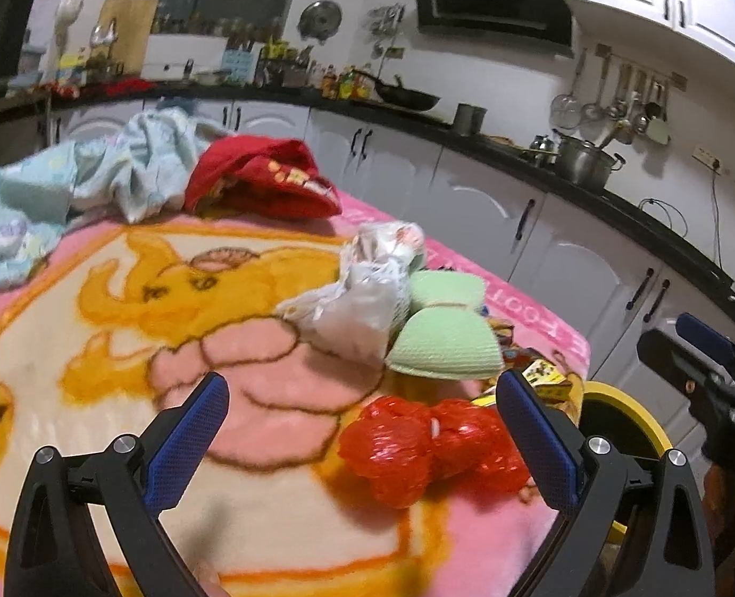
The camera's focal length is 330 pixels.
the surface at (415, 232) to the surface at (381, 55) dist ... 203 cm
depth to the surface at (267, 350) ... 25 cm
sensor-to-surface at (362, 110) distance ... 121 cm
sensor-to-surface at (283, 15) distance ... 144 cm
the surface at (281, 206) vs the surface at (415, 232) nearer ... The surface at (415, 232)
